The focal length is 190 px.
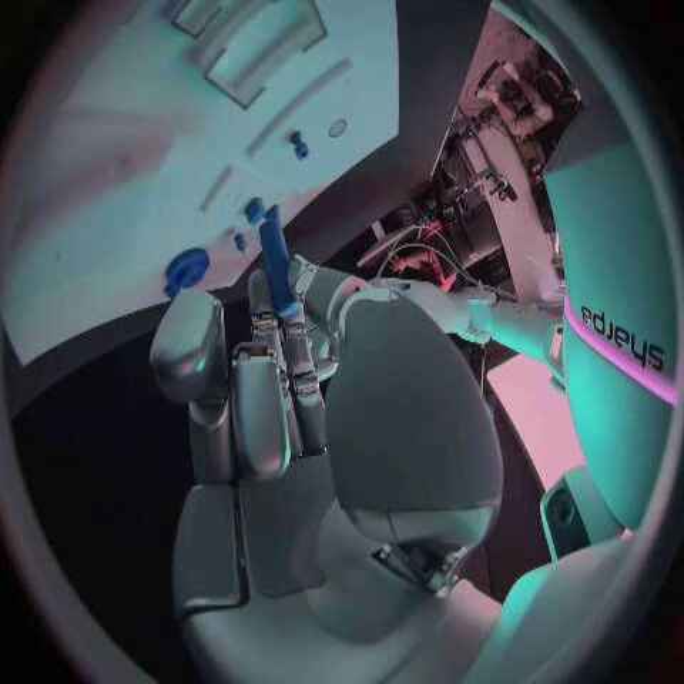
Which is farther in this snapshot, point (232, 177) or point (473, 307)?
point (473, 307)

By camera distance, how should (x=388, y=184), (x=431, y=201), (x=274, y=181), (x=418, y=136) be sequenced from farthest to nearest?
1. (x=431, y=201)
2. (x=388, y=184)
3. (x=418, y=136)
4. (x=274, y=181)

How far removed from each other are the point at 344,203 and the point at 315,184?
0.470ft

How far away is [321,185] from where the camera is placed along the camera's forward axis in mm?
264

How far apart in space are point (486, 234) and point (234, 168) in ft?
5.278

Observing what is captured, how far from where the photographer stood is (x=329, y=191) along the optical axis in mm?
297

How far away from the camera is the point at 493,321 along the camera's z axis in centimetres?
38.9

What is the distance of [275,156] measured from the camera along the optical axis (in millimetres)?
155

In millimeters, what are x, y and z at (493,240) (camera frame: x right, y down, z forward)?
(1183, -612, 1093)

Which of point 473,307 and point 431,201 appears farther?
point 431,201

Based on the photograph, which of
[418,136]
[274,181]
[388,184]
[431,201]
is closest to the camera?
[274,181]

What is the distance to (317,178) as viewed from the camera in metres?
0.238

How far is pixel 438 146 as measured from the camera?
0.307 metres

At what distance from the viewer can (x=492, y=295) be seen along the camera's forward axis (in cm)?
40.3

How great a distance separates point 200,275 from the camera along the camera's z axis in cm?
22.1

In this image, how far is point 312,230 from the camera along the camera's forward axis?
0.413m

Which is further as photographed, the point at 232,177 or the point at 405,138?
the point at 405,138

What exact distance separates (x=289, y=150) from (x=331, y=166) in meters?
0.088

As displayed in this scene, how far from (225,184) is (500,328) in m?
0.576

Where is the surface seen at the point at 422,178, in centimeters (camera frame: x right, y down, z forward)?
(25.4, -38.9, 46.4)

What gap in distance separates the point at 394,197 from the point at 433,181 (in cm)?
15.8

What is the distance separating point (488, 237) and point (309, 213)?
145.8cm

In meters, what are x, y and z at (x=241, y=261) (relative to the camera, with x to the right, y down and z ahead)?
(-0.177, -0.118, 0.317)
